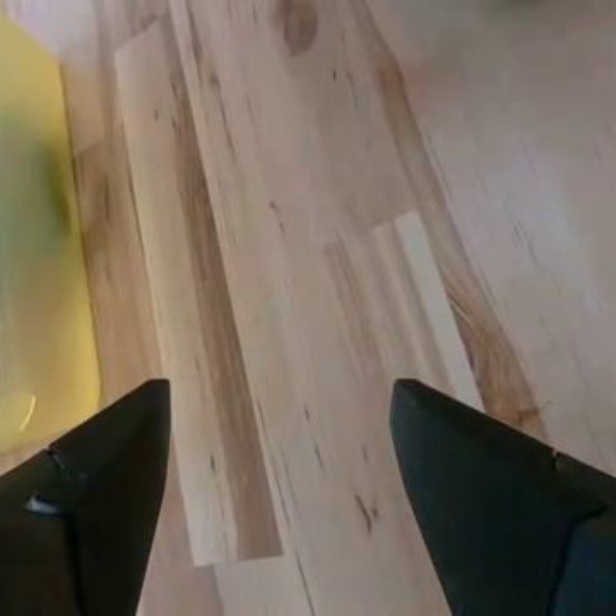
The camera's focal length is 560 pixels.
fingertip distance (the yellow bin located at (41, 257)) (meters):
0.196
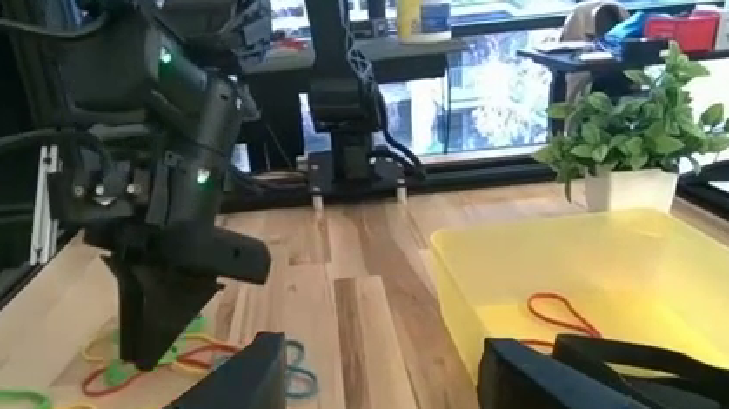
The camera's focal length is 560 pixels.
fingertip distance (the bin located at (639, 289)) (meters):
0.417
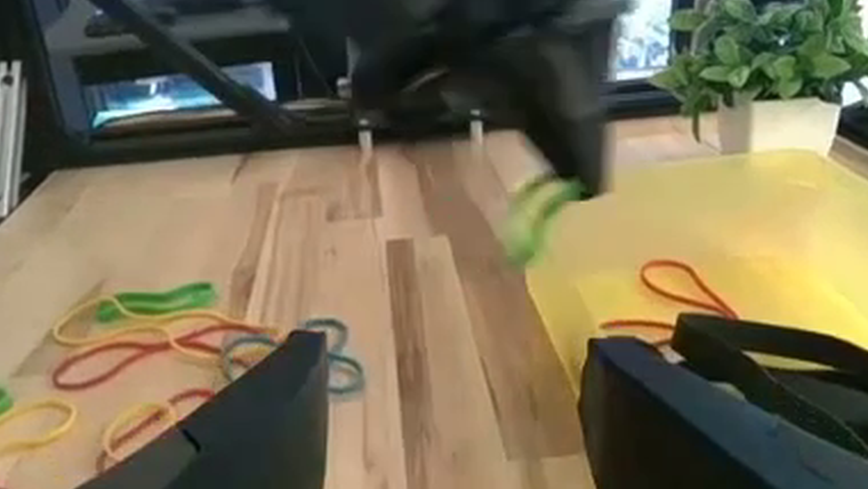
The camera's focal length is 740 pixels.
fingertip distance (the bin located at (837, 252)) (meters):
0.396
